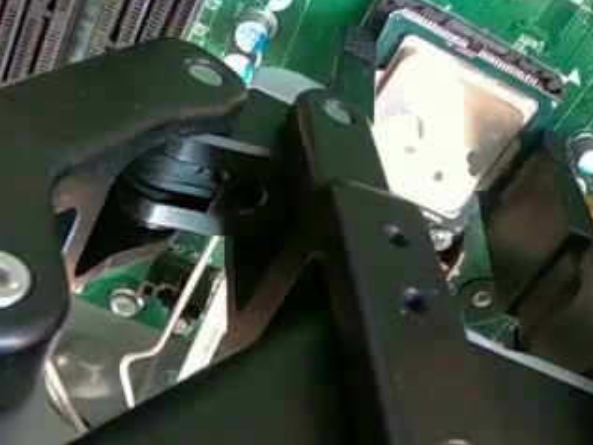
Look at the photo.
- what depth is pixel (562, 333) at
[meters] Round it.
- It's about 0.11 m away.
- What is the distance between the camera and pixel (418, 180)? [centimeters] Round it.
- Depth: 15 cm.
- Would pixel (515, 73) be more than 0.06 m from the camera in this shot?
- Yes
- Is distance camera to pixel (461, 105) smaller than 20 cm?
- Yes
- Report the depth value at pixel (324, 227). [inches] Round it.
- Close to 4 in.
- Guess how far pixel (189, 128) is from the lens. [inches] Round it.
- Its depth is about 4 in.
